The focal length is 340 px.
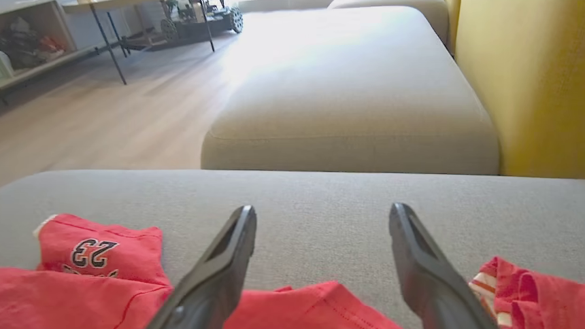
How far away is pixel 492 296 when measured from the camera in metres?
0.240

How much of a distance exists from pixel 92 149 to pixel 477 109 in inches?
54.52

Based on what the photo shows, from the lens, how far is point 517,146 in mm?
526

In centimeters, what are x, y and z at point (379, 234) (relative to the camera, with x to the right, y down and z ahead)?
(8.5, 6.8, 32.1)

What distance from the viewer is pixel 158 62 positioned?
2325 mm

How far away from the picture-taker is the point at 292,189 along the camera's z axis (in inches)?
15.94

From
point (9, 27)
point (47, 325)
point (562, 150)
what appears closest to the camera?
point (47, 325)

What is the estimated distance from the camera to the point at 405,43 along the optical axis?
2.956 feet

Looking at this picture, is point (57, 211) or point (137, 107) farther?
point (137, 107)

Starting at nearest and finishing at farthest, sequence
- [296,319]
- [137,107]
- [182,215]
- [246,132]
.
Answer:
[296,319] < [182,215] < [246,132] < [137,107]

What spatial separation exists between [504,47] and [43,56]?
2.505 m

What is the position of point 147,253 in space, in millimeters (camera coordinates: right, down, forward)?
(-130, 81, 320)

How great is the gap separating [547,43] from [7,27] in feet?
8.722

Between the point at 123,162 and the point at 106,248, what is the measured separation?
1.072 metres

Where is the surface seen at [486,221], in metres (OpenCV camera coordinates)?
(0.188, 0.056, 0.317)

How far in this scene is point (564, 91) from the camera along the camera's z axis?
438mm

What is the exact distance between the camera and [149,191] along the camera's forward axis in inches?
17.74

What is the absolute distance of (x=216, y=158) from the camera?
659 mm

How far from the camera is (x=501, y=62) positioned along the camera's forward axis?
0.621 meters

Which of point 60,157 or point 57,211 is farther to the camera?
point 60,157

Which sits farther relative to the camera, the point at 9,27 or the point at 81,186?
the point at 9,27

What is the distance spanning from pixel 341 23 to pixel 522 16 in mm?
712

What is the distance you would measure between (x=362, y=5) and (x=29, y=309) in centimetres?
164.8
